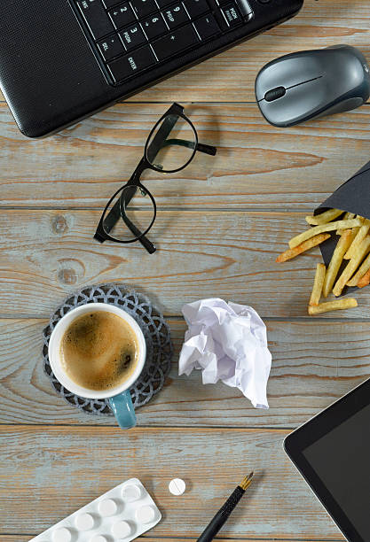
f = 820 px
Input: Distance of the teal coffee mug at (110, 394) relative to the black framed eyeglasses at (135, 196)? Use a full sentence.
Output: The distance of the black framed eyeglasses at (135, 196) from the teal coffee mug at (110, 394) is about 17.0 centimeters.
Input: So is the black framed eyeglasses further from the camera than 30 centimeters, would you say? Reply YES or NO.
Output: YES.
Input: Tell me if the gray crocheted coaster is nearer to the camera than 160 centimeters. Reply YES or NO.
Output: YES.
